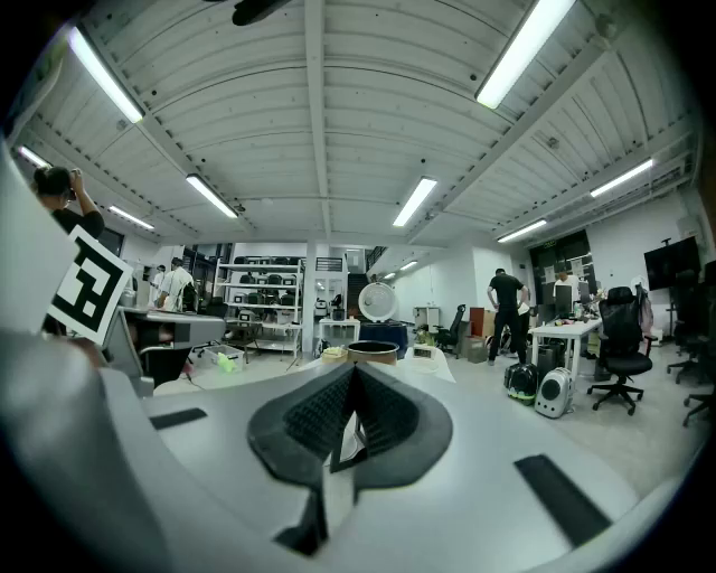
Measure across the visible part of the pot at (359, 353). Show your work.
Physical size ≈ 19.1 cm
Edges: (348, 350), (396, 353)
Apparent size = sqrt((396 - 348)^2 + (353 - 350)^2) = 48 px
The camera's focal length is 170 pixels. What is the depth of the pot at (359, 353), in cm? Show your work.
Depth = focal length * physical size / apparent size = 170 * 19.1 / 48 = 67.6 cm
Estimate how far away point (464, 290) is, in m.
3.619
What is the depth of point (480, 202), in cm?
249.6
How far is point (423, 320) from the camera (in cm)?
488.3
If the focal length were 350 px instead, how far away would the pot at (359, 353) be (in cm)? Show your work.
Depth = focal length * physical size / apparent size = 350 * 19.1 / 48 = 139.3 cm
